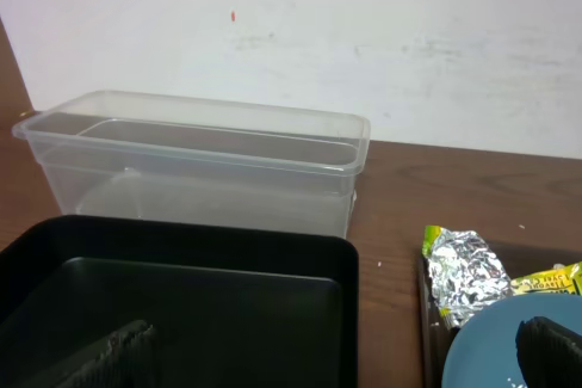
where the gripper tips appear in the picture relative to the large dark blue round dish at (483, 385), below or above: above
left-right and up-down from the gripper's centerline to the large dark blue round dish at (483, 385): 0.10 m to the right / 0.15 m down
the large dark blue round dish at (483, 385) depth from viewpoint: 0.26 m
